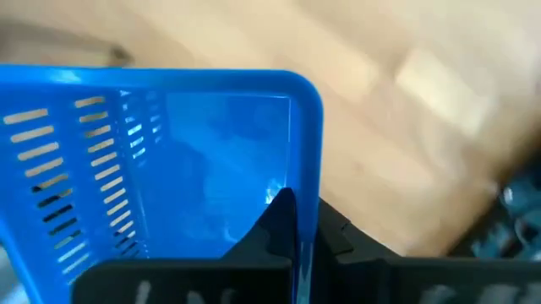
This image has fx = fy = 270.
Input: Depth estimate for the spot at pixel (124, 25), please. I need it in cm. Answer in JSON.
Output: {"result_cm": 27}
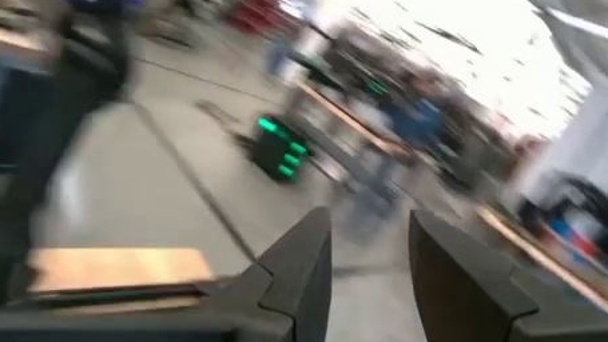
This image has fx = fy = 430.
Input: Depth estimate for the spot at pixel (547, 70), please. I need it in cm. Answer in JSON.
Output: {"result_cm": 405}
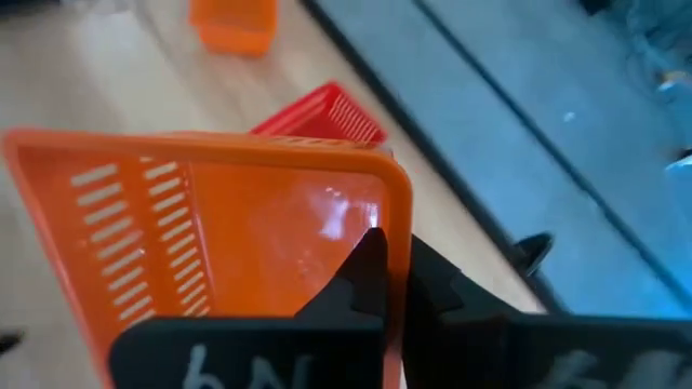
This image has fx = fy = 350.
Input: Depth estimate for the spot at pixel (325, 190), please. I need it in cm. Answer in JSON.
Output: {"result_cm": 16}
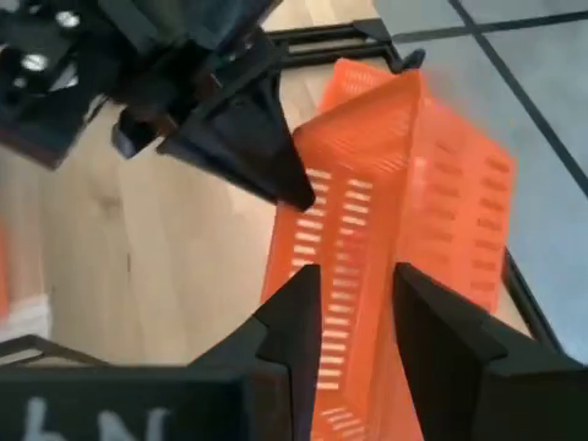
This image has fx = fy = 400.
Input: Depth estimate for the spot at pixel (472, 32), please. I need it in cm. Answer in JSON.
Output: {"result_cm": 191}
